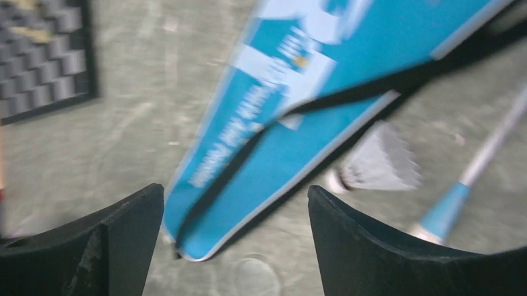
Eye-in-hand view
How big is the sideways gap from the hand to the white shuttlecock near (378,167), and which way? A rough figure will do. Right: 12 centimetres.
Say how far the tool tip is from the black strap near (484,43). A rough figure will do. 25 centimetres.
